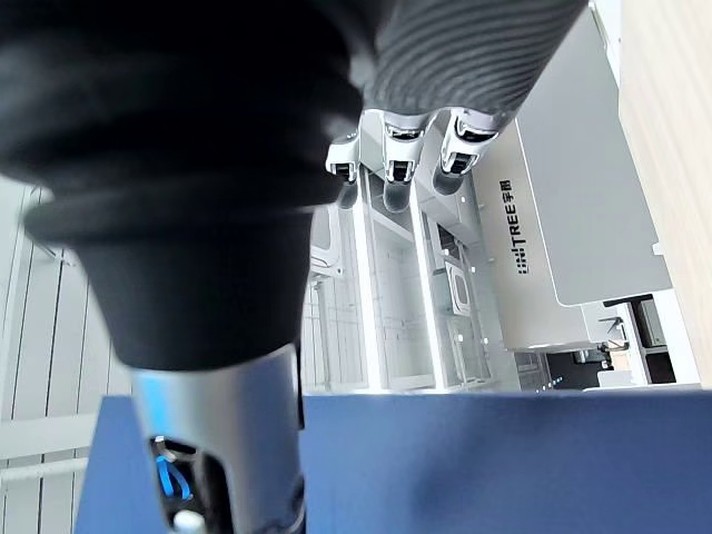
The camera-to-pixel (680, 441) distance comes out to 16 cm.
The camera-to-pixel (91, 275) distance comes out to 5 cm.
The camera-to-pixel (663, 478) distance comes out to 15 cm.
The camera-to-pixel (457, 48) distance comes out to 8 cm.
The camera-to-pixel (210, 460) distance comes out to 6 cm.
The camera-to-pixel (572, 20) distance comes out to 9 cm.
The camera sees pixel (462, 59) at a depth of 9 cm.
